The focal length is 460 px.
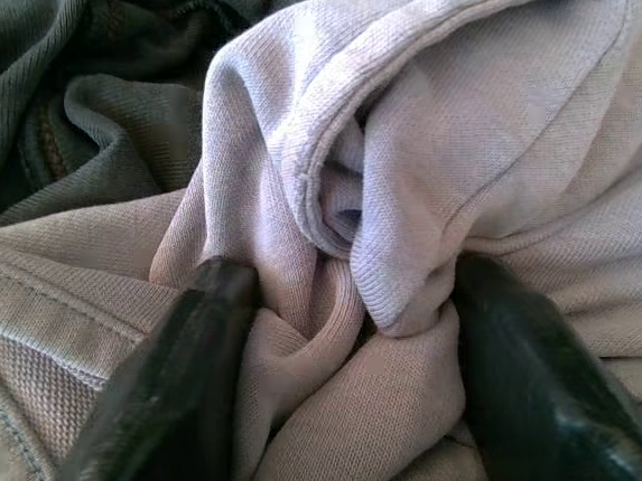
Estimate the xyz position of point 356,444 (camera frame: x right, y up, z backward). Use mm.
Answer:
(6, -32, -72)

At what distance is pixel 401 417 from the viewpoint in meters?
0.074

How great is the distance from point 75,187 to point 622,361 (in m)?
0.119

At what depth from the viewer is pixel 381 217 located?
7.2 cm

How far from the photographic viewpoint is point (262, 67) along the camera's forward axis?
0.249ft

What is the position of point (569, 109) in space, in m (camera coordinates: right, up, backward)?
(0.043, 0.023, -0.079)

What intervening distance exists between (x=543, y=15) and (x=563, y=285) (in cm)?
4.9

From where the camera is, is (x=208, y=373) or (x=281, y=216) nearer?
(x=208, y=373)

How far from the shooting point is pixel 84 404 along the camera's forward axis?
7.5 centimetres

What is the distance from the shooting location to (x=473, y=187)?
0.076m

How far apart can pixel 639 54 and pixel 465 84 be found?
3.5 cm

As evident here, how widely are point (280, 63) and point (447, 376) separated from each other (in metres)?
0.061

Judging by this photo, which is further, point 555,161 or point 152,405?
point 555,161

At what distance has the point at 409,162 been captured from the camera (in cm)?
7.1

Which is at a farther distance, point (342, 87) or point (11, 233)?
point (11, 233)

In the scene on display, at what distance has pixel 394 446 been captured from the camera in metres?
0.073

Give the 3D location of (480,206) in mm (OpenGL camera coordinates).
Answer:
(27, 6, -77)

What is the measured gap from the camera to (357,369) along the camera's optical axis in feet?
0.257

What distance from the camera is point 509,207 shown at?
0.261ft

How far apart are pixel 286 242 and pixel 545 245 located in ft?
0.164
